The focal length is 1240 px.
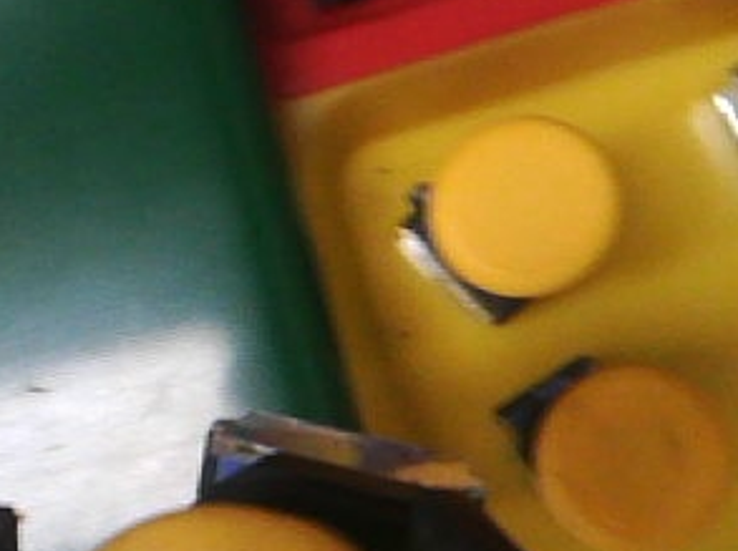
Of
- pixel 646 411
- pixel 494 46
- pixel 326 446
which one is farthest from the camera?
pixel 494 46

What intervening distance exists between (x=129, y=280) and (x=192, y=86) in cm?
4.5

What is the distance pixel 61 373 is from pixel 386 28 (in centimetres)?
11.8

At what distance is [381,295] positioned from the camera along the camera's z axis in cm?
33.5

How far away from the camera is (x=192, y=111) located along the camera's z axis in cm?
26.8

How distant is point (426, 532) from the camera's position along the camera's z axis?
106mm

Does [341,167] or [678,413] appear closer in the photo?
[678,413]

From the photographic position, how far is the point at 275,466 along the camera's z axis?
0.118 metres

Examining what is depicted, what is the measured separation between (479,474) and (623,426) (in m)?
0.079

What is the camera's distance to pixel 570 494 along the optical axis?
0.257 metres

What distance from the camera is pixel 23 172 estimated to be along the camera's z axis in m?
0.266

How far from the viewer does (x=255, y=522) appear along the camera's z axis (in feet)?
0.328

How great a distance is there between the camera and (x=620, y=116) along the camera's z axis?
343 mm

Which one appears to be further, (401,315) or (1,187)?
(401,315)

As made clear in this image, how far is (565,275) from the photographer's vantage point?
26.1 cm

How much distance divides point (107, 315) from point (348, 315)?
3.05 inches

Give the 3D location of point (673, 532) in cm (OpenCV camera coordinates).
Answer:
(5.9, 5.1, 25.8)

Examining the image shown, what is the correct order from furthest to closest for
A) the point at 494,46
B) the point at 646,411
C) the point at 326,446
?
1. the point at 494,46
2. the point at 646,411
3. the point at 326,446

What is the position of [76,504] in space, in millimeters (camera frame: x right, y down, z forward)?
(-62, 49, 260)

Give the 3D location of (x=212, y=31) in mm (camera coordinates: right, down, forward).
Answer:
(-34, -54, 271)

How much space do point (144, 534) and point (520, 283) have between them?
170mm

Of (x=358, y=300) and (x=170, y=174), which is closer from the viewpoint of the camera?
(x=170, y=174)

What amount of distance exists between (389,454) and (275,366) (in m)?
0.139
